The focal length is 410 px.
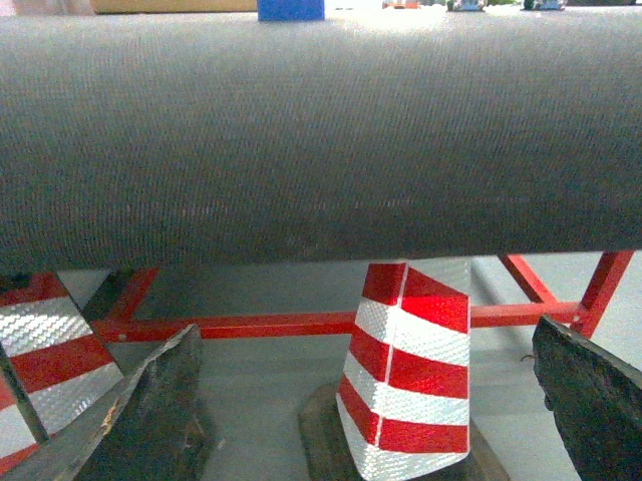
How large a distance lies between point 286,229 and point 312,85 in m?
0.050

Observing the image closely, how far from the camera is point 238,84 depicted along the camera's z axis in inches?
5.42

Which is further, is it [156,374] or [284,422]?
[284,422]

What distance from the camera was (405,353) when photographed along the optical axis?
1.951 feet

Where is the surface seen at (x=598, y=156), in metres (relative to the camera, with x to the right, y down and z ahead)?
(0.092, -0.032, 0.139)

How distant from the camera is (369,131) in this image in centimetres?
13.4

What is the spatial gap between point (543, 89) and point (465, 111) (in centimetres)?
3.0

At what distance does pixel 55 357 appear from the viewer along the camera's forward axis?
21.63 inches

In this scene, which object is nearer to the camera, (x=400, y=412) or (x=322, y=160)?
(x=322, y=160)

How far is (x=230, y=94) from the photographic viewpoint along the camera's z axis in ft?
0.445

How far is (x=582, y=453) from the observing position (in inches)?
3.34

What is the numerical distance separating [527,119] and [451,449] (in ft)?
2.278

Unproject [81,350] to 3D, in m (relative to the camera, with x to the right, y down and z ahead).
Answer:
(-0.352, 0.143, 0.572)

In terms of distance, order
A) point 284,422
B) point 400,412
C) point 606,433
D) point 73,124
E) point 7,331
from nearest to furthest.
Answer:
point 606,433 < point 73,124 < point 7,331 < point 400,412 < point 284,422

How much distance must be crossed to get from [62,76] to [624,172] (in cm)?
19.5

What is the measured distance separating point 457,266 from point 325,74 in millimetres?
463

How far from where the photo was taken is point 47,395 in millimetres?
527

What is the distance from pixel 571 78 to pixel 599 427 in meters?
0.120

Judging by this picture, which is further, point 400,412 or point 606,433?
point 400,412

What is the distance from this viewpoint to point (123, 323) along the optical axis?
3.208 feet

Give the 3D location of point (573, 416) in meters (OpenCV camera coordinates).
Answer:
(0.052, 0.036, 0.087)

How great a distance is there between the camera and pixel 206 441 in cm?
85.8

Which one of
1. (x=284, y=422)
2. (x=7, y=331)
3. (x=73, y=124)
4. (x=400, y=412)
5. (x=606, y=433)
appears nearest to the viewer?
(x=606, y=433)
